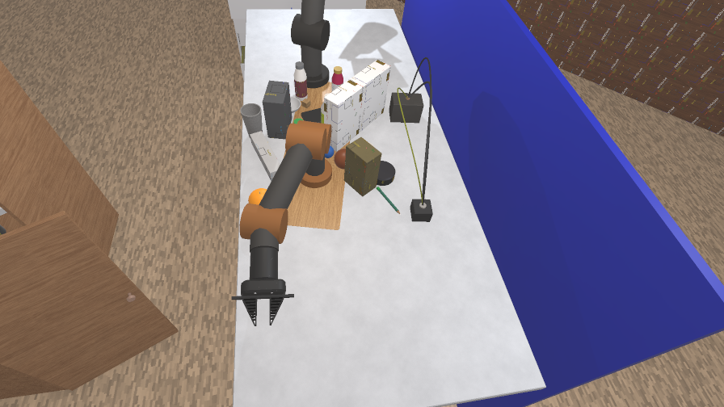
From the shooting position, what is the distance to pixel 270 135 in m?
1.31

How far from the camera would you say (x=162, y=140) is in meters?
2.45

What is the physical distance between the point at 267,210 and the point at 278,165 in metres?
0.34

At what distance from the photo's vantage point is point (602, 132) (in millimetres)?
762

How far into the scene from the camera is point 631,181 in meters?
0.69

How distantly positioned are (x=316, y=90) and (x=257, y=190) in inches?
22.62

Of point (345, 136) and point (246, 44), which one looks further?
point (246, 44)

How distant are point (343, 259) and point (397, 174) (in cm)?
36.8

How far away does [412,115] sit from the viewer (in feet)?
4.56

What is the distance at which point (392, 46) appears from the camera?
1718 millimetres

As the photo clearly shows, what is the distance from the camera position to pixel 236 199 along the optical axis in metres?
2.22

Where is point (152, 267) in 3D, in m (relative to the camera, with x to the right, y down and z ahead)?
(-1.064, 0.326, 1.930)

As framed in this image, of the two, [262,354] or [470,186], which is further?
[470,186]

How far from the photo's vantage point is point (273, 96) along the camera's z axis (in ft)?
3.98

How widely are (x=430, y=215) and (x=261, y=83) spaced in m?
0.86

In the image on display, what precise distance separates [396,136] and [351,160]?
31.6cm

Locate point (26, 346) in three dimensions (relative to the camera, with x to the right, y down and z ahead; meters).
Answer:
(-1.097, 0.469, 1.244)

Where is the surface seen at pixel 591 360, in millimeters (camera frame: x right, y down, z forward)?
(500, 343, 831)

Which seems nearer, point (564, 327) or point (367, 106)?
point (564, 327)

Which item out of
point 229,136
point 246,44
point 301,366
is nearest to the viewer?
point 301,366

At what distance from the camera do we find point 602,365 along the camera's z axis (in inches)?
31.48

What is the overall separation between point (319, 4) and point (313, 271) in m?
0.90

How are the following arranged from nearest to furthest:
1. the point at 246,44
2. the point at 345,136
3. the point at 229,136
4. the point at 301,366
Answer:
the point at 301,366 < the point at 345,136 < the point at 246,44 < the point at 229,136
